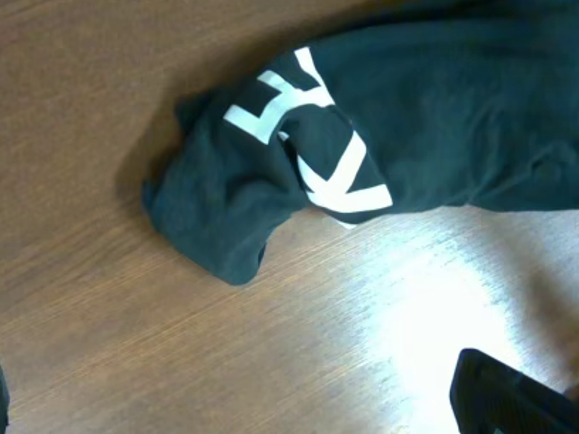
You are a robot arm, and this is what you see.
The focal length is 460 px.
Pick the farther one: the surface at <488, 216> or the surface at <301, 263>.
The surface at <488, 216>.
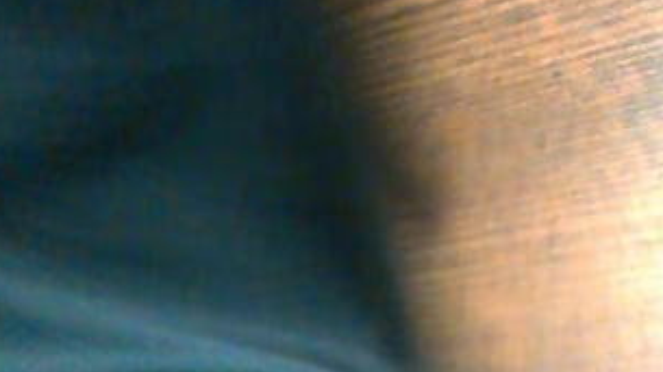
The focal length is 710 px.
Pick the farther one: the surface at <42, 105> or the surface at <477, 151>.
The surface at <42, 105>.
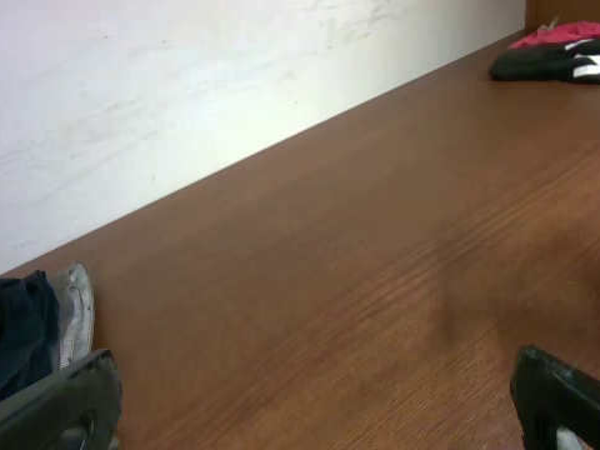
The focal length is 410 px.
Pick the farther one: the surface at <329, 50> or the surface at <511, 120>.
The surface at <329, 50>.
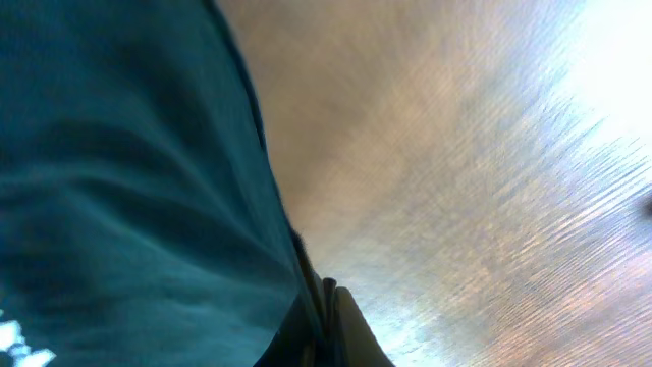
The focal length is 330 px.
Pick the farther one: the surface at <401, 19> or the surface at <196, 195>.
The surface at <196, 195>.
